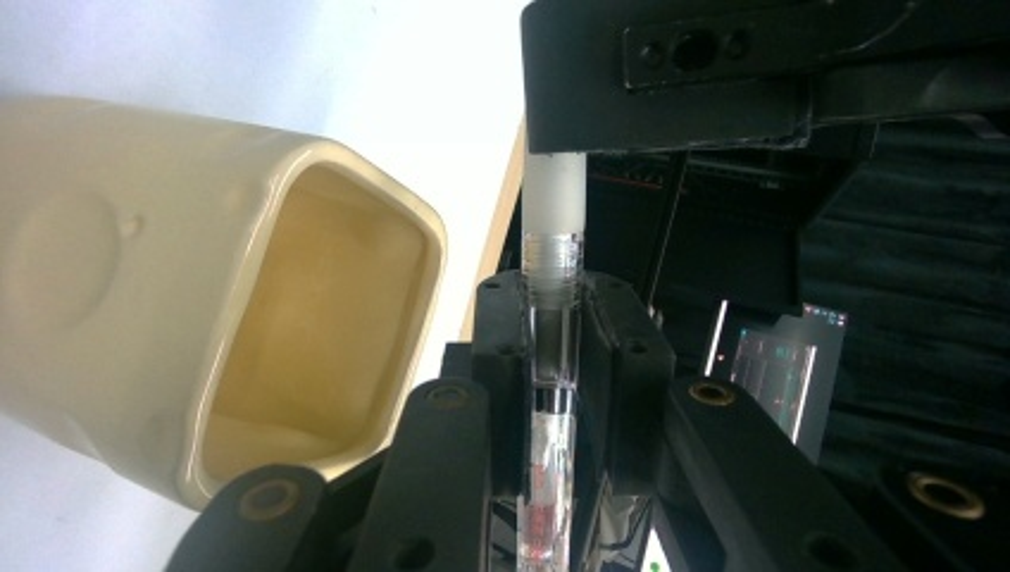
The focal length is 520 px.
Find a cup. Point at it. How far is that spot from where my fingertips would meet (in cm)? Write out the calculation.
Where the fingertips would meet: pixel (545, 315), depth ≈ 11.2 cm
Cup: pixel (222, 256), depth ≈ 9.6 cm
Forward = object depth - fingertip depth = 9.6 - 11.2 = -1.6 cm
Right of the fingertips ≈ -6.1 cm
Down from the fingertips ≈ -1.2 cm
Distance = √(forward² + right² + down²) = √((-1.6)² + (-6.1)² + (-1.2)²) = 6.4 cm
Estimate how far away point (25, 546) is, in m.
0.175
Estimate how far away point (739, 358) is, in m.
1.832
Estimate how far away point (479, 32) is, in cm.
37.7
